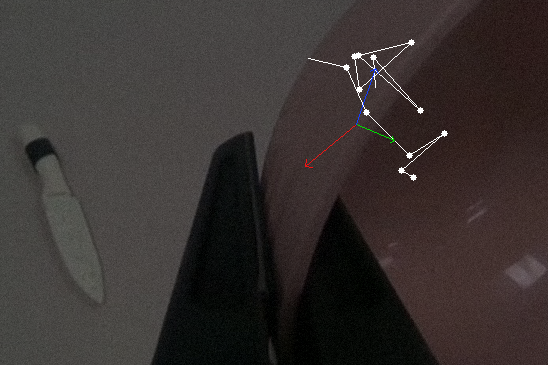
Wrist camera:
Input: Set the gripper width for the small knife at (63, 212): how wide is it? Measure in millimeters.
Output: ~28 millimetres
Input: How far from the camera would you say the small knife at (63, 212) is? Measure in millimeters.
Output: ~389 millimetres
